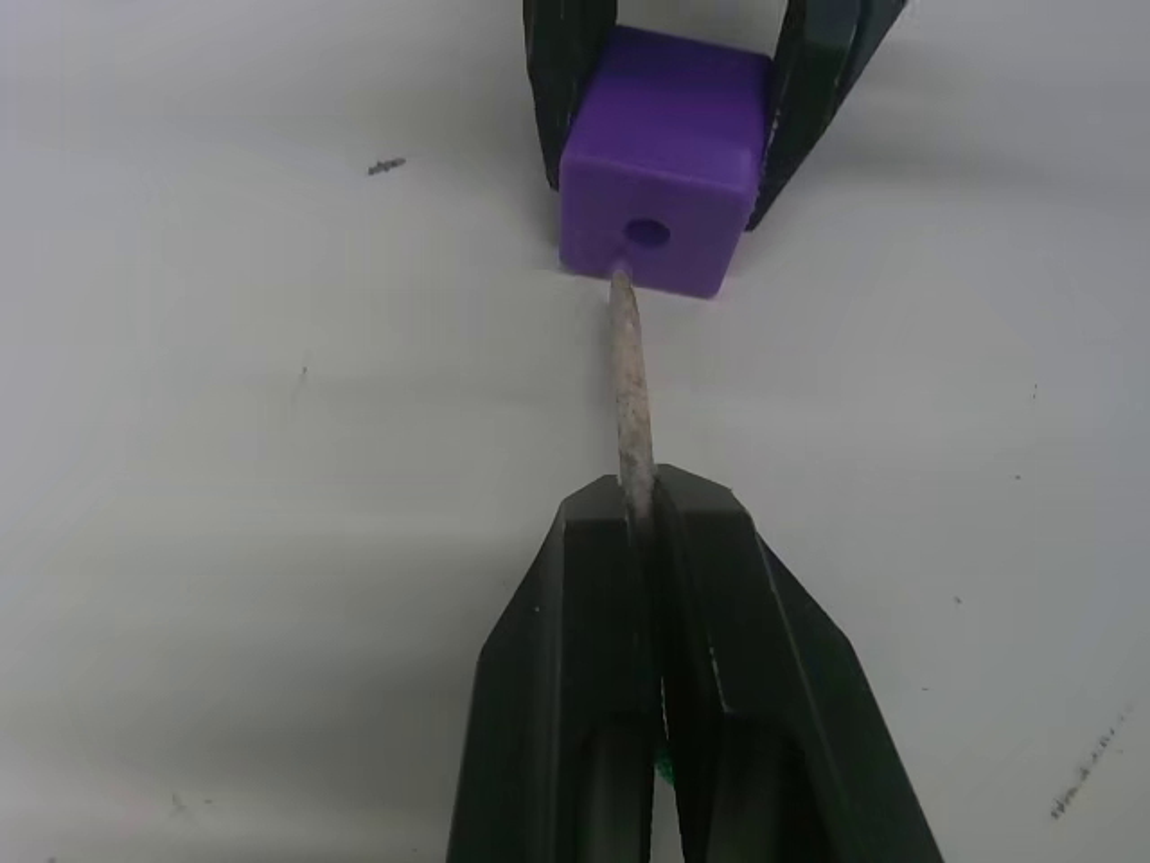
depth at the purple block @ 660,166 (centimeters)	10
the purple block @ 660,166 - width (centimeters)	3
